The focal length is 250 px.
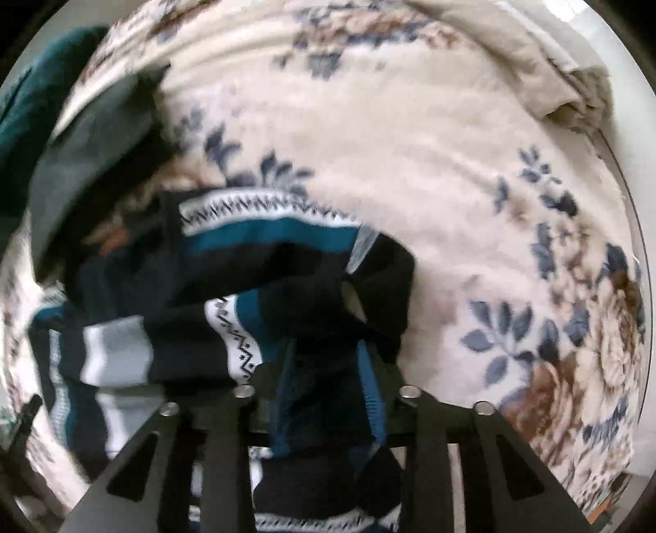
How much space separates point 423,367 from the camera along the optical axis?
159mm

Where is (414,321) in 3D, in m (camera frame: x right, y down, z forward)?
(0.061, 0.030, 0.164)

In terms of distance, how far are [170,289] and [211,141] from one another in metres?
0.136

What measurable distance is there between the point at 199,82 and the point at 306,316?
29.1 centimetres

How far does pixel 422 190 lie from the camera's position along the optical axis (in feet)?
0.568

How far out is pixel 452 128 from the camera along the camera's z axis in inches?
6.96

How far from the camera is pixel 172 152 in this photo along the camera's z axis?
19.0 cm

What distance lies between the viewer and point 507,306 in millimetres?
160

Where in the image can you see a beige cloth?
(533,74)

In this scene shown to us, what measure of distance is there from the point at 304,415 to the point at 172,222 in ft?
0.537

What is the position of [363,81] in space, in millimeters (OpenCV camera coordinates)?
(36, -188, 186)

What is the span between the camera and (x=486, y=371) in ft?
0.508

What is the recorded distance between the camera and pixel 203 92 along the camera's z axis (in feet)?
0.643

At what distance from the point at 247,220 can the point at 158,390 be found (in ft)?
0.484

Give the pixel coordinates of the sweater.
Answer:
(230,263)

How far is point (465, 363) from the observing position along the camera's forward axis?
157 millimetres
